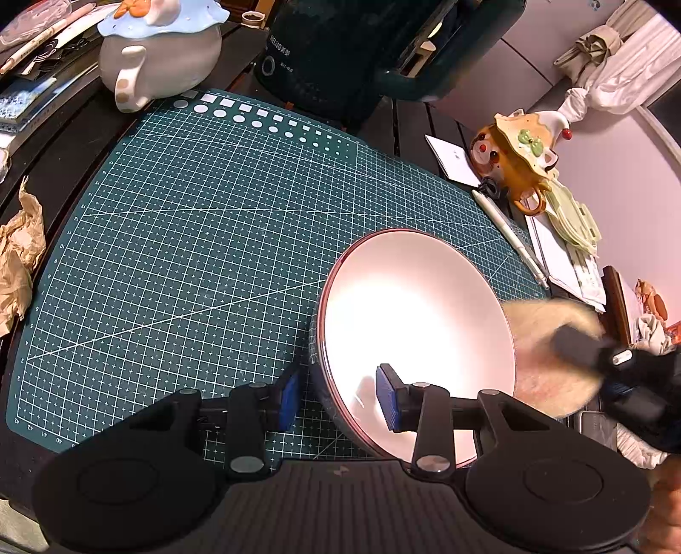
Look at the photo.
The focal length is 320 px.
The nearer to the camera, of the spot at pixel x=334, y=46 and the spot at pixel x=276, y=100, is the spot at pixel x=334, y=46.
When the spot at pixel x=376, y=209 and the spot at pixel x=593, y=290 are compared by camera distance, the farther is the spot at pixel x=593, y=290.
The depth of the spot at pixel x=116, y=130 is 17.1 centimetres.
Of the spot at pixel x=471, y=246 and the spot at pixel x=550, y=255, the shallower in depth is the spot at pixel x=471, y=246.
